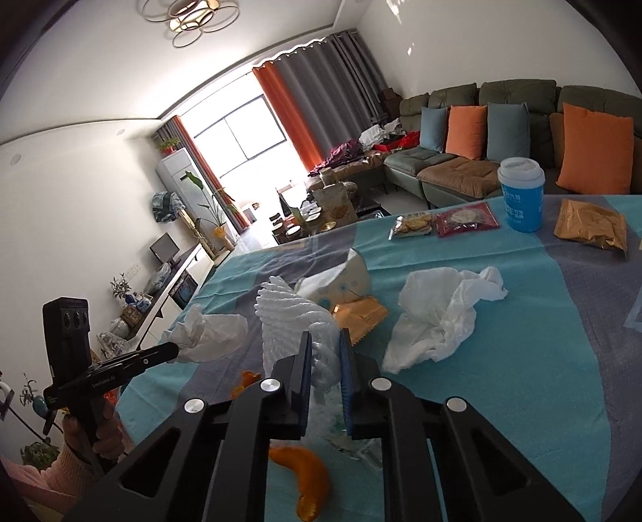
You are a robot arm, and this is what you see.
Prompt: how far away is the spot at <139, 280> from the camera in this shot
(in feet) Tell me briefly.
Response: I'd say 6.7 ft.

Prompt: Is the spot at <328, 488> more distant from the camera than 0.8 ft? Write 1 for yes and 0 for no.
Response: 0

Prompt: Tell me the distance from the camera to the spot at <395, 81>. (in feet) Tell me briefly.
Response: About 8.2 ft.

